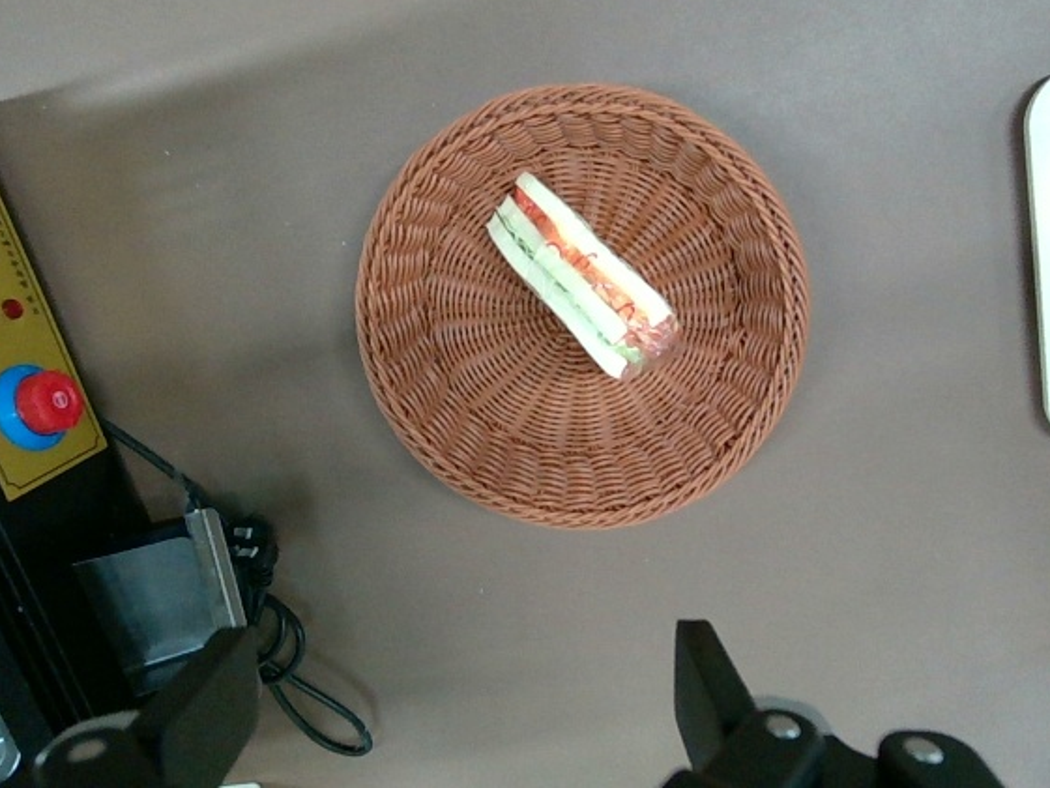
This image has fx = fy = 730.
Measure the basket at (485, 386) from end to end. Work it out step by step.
Real span ≈ 29.1 cm
Edges: (356, 306), (807, 306)
Span in the image = 807 - 356 = 451 px
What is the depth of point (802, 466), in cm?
55.0
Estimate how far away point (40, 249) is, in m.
0.526
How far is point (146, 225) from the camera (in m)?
0.520
